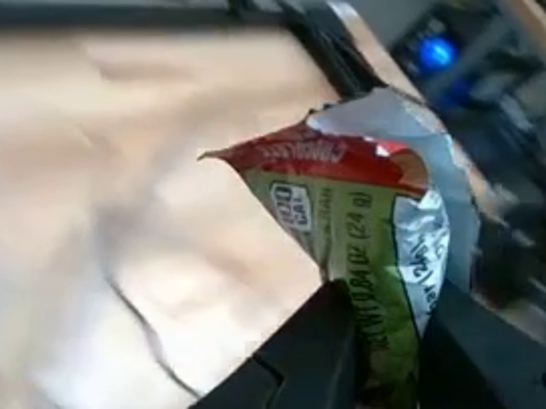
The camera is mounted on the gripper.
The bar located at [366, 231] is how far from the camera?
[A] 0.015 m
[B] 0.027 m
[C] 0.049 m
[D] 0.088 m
[D] 0.088 m

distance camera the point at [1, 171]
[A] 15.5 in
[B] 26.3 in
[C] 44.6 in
[A] 15.5 in

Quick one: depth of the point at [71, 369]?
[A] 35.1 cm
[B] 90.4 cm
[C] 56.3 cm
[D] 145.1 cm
[A] 35.1 cm

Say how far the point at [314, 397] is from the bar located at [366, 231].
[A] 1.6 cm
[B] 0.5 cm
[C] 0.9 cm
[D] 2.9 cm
[D] 2.9 cm

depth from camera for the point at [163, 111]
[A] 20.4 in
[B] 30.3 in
[A] 20.4 in

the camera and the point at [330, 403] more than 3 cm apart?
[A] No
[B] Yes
[B] Yes

